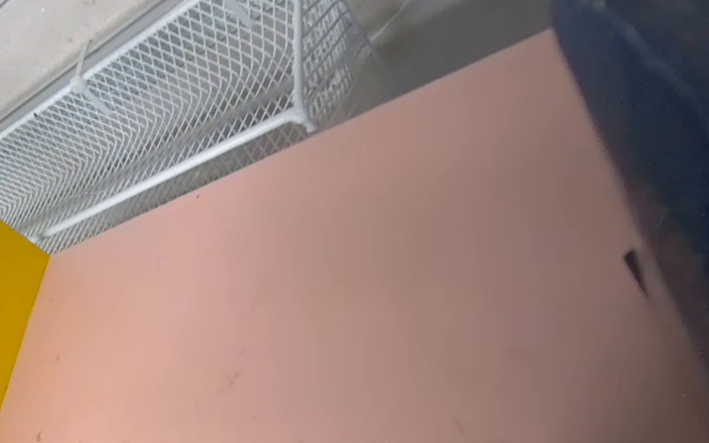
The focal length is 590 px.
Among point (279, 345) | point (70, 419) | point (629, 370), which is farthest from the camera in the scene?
point (70, 419)

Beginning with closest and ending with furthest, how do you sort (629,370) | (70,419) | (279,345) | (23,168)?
(629,370), (279,345), (70,419), (23,168)

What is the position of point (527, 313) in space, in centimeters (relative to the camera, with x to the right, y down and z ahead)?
(3.7, 2.0, 14.8)

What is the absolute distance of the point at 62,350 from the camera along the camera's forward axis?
0.740 ft

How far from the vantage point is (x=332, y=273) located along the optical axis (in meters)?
0.18

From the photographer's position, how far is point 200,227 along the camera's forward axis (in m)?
0.23

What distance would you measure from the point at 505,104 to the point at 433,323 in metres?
0.07

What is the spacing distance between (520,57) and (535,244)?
0.06 meters

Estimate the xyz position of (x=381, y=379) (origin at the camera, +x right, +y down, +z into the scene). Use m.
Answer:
(0.005, 0.038, 0.154)

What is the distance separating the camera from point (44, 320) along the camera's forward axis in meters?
0.24

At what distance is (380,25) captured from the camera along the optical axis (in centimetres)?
35.6

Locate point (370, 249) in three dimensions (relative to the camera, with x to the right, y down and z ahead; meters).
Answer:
(0.003, 0.008, 0.179)

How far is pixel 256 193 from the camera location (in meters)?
0.22

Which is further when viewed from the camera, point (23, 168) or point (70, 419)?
point (23, 168)

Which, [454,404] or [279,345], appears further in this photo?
[279,345]

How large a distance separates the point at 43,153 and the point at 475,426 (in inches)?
13.68

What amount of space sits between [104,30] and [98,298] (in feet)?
0.59

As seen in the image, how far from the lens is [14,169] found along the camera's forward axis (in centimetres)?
38.1

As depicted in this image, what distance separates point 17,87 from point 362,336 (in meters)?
0.33

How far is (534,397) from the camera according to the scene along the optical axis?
0.14m

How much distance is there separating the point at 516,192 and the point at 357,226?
0.147 feet

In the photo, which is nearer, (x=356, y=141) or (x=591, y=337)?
(x=591, y=337)

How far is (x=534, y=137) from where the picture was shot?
17.4 centimetres
